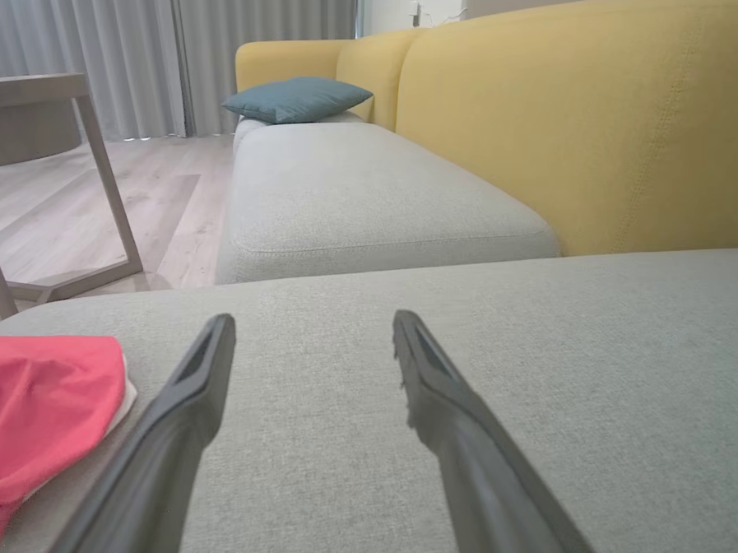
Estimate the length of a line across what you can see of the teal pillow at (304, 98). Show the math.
Physical size ≈ 65.7 cm
Edge pixels: (222, 105), (372, 94)
Apparent size = √((372 - 222)² + (105 - 94)²) = 150 px
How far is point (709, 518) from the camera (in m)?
0.192
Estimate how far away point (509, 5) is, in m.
1.301
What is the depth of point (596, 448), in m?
0.229
